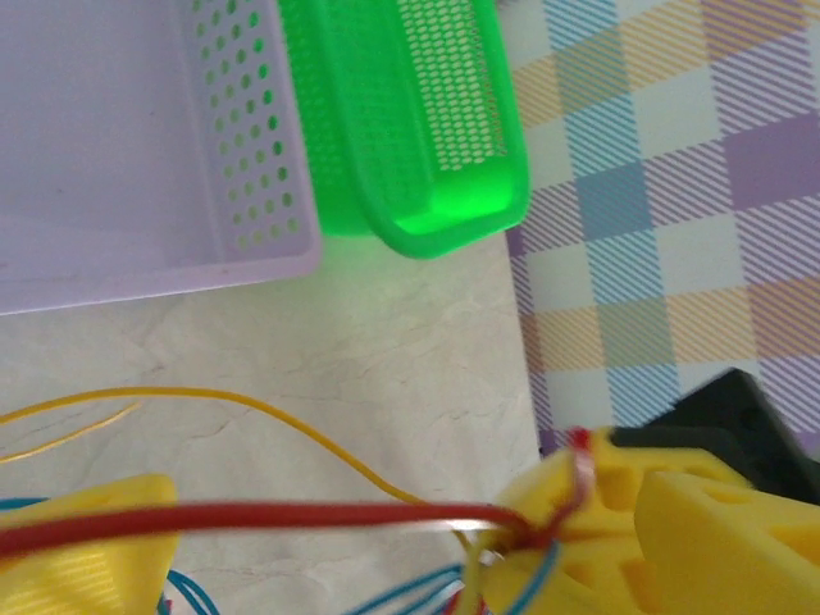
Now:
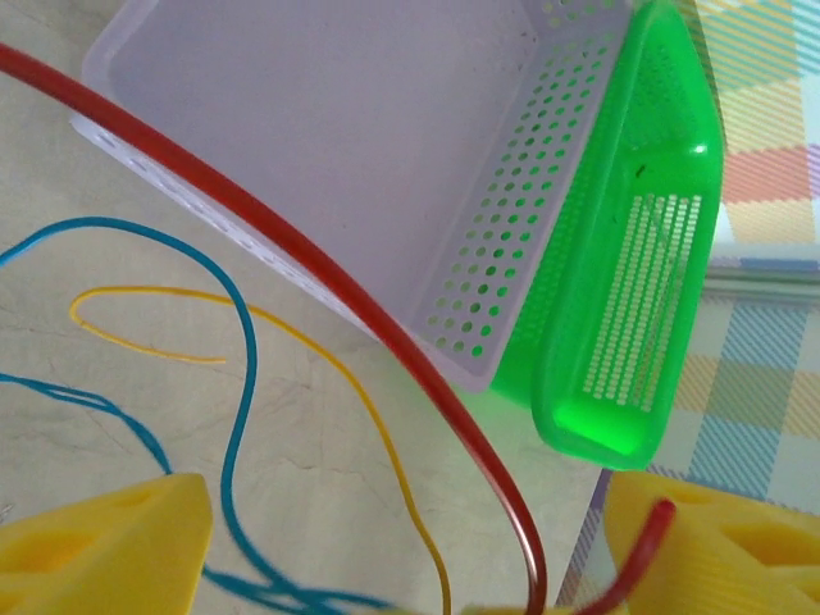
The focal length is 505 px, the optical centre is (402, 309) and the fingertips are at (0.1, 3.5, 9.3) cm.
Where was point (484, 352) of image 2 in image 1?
[299, 222]
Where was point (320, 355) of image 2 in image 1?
[148, 330]
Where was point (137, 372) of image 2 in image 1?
out of view
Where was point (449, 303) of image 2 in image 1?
[239, 191]
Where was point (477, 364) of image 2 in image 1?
[300, 238]
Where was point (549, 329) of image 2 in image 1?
[346, 148]
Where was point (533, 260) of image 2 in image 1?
[285, 92]
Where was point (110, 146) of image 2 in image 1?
out of view
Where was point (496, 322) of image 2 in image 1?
[290, 183]
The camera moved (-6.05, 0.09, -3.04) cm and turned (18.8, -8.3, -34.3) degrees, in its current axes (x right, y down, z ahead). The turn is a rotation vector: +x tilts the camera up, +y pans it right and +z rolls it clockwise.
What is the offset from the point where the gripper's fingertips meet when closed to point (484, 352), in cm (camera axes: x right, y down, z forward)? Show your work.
Match in image 1: (299, 222)
Lens distortion: small
Without the rotation = (299, 222) rotated by (-18.8, 8.3, 34.3) degrees = (388, 359)
Shift in x = 388 - 484 = -96 px
Pixels from centre = 388 - 402 = -14 px
Depth = (focal length * move right - pixels from centre * move ahead) / shift = (505 * (-6.05) - (-14) * (-3.04)) / (-96) = (-3055.25 - 42.56) / (-96) = -3097.81 / (-96) = 32.3 cm
Right of the camera = (x - centre x) * depth / focal length = (484 - 402) * 32.3 / 505 = 5.2 cm
Down from the camera = (y - centre y) * depth / focal length = (352 - 309) * 32.3 / 505 = 2.8 cm
Offset = (right, down, depth) - fingertips = (5.2, 2.8, 32.3) - (0.1, 3.5, 9.3) = (5.1, -0.7, 23.0) cm
Between the fingers? no
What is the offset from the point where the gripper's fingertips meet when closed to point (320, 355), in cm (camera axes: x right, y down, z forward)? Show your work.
Match in image 1: (148, 330)
Lens distortion: small
Without the rotation = (148, 330) rotated by (-18.8, 8.3, 34.3) degrees = (210, 362)
Shift in x = 210 - 320 = -110 px
Pixels from centre = 210 - 402 = -192 px
Depth = (focal length * move right - pixels from centre * move ahead) / shift = (505 * (-6.05) - (-192) * (-3.04)) / (-110) = (-3055.25 - 583.68) / (-110) = -3638.93 / (-110) = 33.1 cm
Right of the camera = (x - centre x) * depth / focal length = (320 - 402) * 33.1 / 505 = -5.4 cm
Down from the camera = (y - centre y) * depth / focal length = (355 - 309) * 33.1 / 505 = 3.0 cm
Offset = (right, down, depth) - fingertips = (-5.4, 3.0, 33.1) - (0.1, 3.5, 9.3) = (-5.5, -0.5, 23.8) cm
Between the fingers? no
